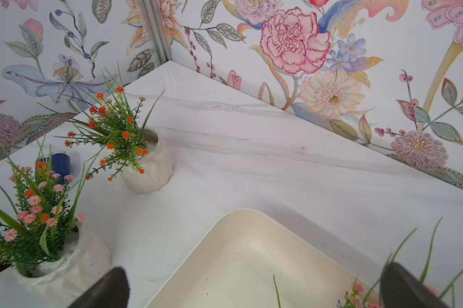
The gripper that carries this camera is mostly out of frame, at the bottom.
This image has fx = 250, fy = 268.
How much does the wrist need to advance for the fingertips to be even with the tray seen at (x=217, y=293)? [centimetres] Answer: 16.5 centimetres
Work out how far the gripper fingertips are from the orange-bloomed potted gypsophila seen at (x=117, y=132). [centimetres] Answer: 35.1 centimetres
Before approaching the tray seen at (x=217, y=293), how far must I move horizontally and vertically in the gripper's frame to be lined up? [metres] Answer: 0.048 metres left; 0.247 metres down
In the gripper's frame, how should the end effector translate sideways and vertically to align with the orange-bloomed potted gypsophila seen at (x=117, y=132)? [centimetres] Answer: 20.2 centimetres left; 6.7 centimetres down
